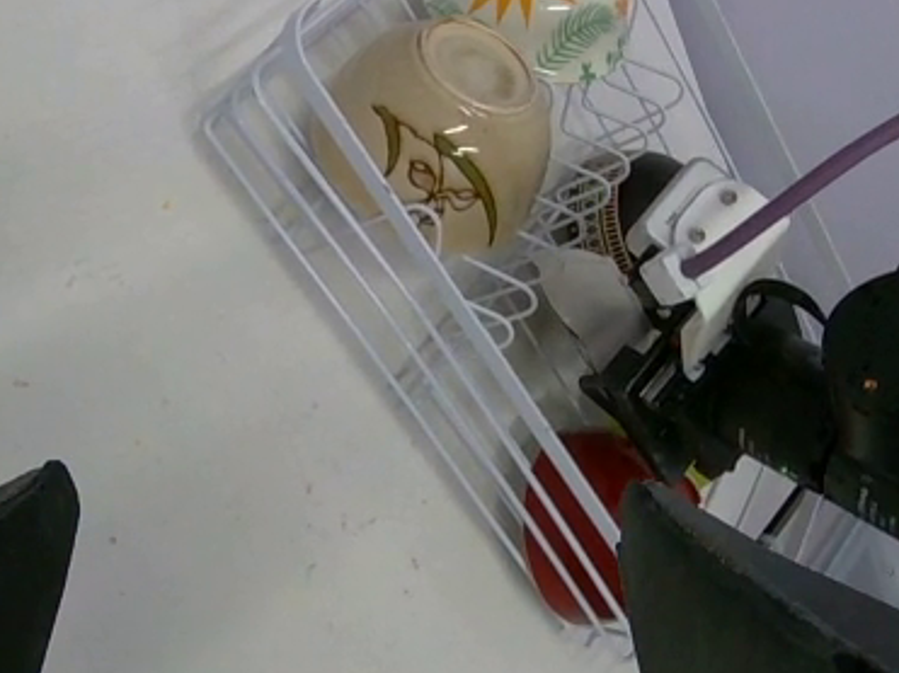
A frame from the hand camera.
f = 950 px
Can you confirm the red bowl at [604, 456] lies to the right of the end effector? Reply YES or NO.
YES

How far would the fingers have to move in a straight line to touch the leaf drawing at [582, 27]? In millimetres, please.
Approximately 411 millimeters.

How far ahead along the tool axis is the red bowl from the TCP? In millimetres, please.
Approximately 222 millimeters.

